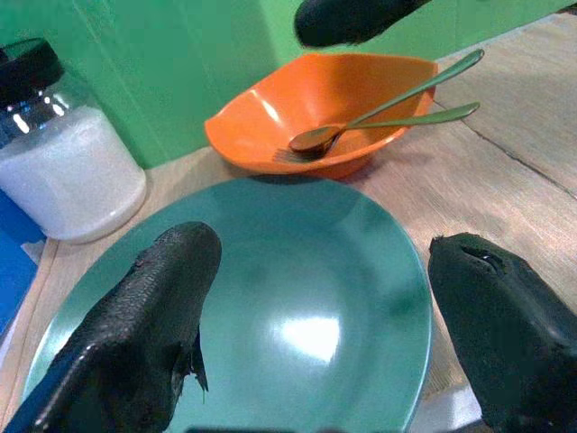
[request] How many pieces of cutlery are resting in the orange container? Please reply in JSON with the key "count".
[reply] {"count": 2}
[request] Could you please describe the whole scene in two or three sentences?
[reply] A large, round teal plate lies on a light wood-look surface, with an orange bowl holding some cutlery behind it. To the left is a clear jar with a dark lid and white contents, next to something blue, and the background is bright green. Dark gripper parts reach into the view from the edges.
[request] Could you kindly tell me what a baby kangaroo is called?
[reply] A joey
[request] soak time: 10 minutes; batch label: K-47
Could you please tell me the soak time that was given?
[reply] 10 minutes
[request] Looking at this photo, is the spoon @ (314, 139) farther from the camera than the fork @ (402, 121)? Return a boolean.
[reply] True
